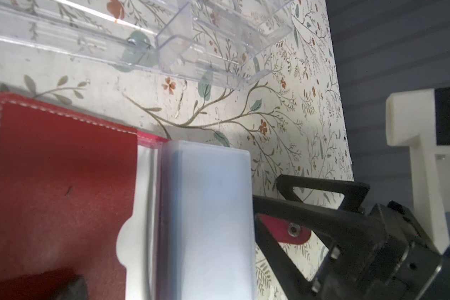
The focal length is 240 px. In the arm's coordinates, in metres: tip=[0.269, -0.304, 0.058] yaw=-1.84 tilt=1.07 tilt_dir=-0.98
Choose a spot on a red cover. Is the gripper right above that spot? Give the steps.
Red cover: at (57, 164)
Where the gripper would land: (141, 272)
Error right in the picture ≈ -0.047 m
Error up in the picture ≈ 0.045 m
Picture right, in the arm's axes = (cos(yaw), sin(yaw)) = (cos(-1.84), sin(-1.84)) = (-0.266, -0.964)
Picture up, in the arm's axes = (-sin(yaw), cos(yaw)) = (0.964, -0.266)
Move = error right · picture right + error up · picture up = -0.047 · (-0.266, -0.964) + 0.045 · (0.964, -0.266) = (0.056, 0.033) m
New position = tip + move = (0.269, -0.304) + (0.056, 0.033) = (0.325, -0.271) m
Distance to move = √(0.056² + 0.033²) = 0.065 m
Lined up (within 0.02 m)? 0.065 ≥ 0.02, so no
